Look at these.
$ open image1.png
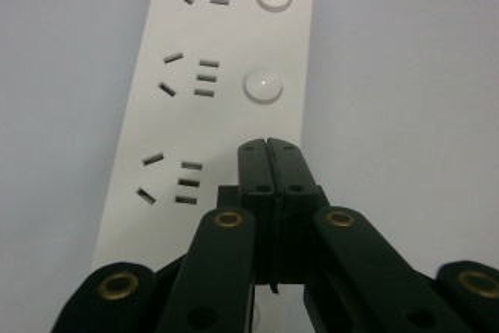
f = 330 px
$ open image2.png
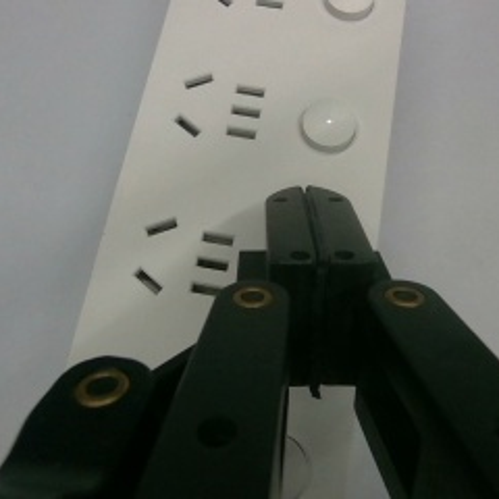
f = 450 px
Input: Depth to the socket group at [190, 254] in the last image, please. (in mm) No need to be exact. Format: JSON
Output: {"value_mm": 115}
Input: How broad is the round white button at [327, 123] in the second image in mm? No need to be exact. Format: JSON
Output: {"value_mm": 15}
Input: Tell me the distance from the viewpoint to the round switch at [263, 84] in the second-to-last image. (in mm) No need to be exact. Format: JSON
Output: {"value_mm": 134}
